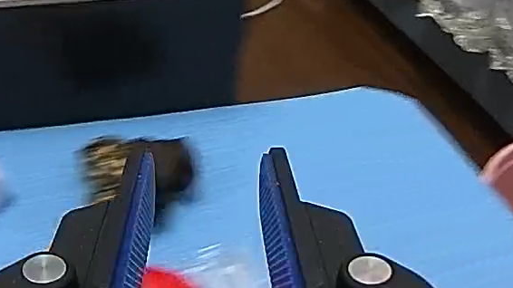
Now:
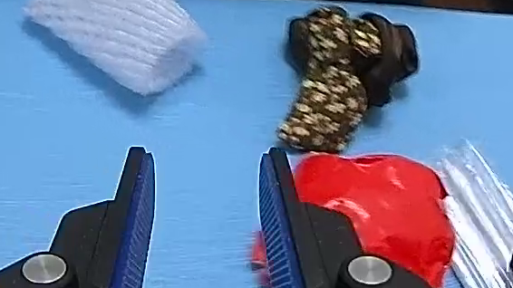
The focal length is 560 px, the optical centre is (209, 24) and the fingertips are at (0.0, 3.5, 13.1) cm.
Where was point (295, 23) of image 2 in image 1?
[80, 153]
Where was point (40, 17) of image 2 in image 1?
out of view
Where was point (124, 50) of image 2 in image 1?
out of view
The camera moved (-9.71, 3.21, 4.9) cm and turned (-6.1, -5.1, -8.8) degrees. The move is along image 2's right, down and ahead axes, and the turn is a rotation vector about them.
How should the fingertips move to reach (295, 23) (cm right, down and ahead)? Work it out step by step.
In image 1: (80, 153)
Lens distortion: small
Without the rotation = (80, 153) rotated by (6.1, 5.1, 8.8) degrees = (120, 73)
Disparity in x = 120 - 295 = -175 px
Pixels from centre = 120 - 209 = -89 px
Depth = (focal length × move right - pixels from centre × move ahead) / disparity = (560 × (-9.71) - (-89) × 4.9) / (-175) = (-5437.6 - (-436.1)) / (-175) = -5001.5 / (-175) = 28.6 cm
Right of the camera = (x - centre x) × depth / focal length = (295 - 209) × 28.6 / 560 = 4.4 cm
Down from the camera = (y - centre y) × depth / focal length = (23 - 24) × 28.6 / 560 = -0.1 cm
Offset = (right, down, depth) - fingertips = (4.4, -0.1, 28.6) - (0.0, 3.5, 13.1) = (4.4, -3.6, 15.5) cm
Between the fingers? no
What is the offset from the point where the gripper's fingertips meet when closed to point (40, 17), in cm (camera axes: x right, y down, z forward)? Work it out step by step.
In image 1: out of view, so can't triangulate
Estimated depth ≈ 26.8 cm
Right of the camera ≈ -8.4 cm
Down from the camera ≈ -0.4 cm
Offset = (right, down, depth) - fingertips = (-8.4, -0.4, 26.8) - (0.0, 3.5, 13.1) = (-8.4, -3.9, 13.7) cm
Between the fingers? no
